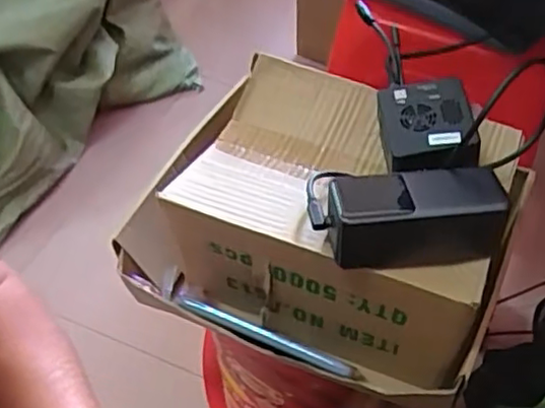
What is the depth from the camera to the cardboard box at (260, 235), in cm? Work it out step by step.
Edge pixels: (162, 170), (495, 304)
Real span across the line of sight ≈ 32.5 cm
Apparent span = sqrt((495 - 162)^2 + (304 - 170)^2) = 359 px
Focal length ≈ 650 px
Distance from the camera = focal length * real span / apparent span = 650 * 32.5 / 359 = 58.8 cm
